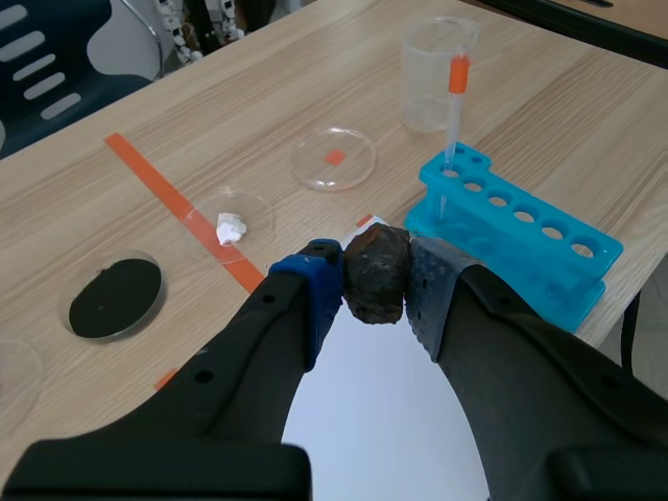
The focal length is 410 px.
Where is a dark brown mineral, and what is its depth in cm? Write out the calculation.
Position in the image: (377, 275)
Endpoints: (377, 223), (377, 324)
Span in the image = 324 - 223 = 101 px
Real span ~ 3.6 cm
Depth = focal length * real span / span in the image = 410 * 3.6 / 101 = 14.6 cm
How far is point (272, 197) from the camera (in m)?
0.411
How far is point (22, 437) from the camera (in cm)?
28.9
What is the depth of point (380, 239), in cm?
14.1
